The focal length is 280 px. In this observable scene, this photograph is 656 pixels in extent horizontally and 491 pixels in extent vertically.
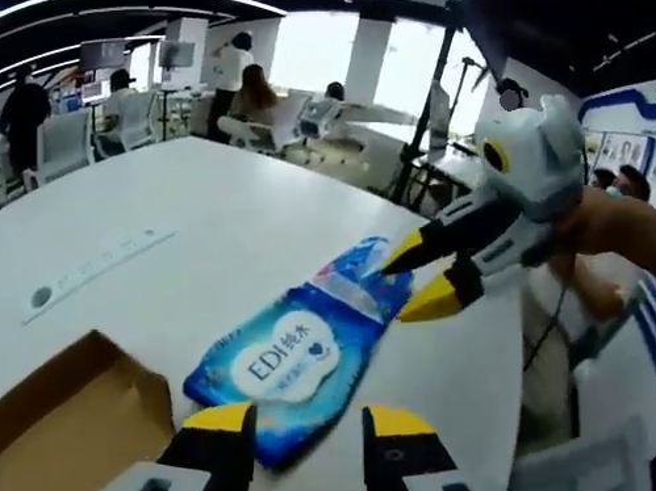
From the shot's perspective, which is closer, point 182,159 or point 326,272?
point 326,272

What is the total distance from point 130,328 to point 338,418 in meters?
0.245

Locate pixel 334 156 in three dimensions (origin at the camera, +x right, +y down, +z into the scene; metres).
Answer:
(0.096, -1.163, 3.515)

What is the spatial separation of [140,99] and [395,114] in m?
3.397

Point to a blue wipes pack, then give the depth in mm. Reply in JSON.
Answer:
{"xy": [283, 360], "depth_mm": 226}

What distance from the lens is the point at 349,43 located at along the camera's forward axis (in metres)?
3.640

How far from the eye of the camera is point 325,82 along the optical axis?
13.406ft

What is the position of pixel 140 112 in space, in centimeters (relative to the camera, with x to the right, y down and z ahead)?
(-163.7, -126.4, 186.4)

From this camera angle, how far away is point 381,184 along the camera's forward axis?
7.475ft

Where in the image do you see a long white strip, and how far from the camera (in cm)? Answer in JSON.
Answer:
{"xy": [92, 269], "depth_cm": 29.7}

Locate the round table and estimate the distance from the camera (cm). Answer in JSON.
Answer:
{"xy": [245, 208], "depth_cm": 51.7}

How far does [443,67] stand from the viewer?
704 millimetres

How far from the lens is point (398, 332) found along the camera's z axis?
330mm

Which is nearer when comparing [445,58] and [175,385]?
[175,385]

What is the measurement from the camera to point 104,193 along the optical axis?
0.484 metres

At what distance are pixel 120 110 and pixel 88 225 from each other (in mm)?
2151

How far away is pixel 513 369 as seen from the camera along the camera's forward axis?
1.004 ft

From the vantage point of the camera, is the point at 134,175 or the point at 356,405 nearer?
the point at 356,405

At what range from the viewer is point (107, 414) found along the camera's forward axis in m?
0.143

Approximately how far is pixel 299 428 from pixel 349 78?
4725mm

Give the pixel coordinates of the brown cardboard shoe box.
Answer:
(46, 437)
